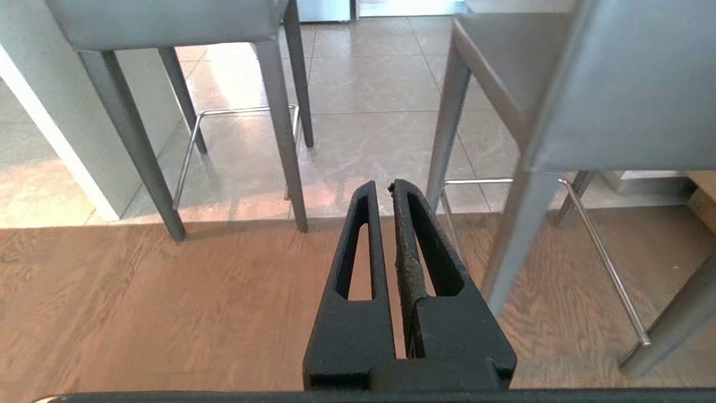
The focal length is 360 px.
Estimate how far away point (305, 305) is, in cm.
84.6
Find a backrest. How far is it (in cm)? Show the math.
Location: (103, 24)
Opposite edges: (59, 25), (278, 25)
Size in pixels = 278 − 59 = 219 px
Physical size ≈ 36.7 cm
Distance from the camera = focal length × physical size ÷ size in pixels = 360 × 36.7 ÷ 219 = 60.3 cm
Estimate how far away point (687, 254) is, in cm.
94.1
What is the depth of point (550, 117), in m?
0.338
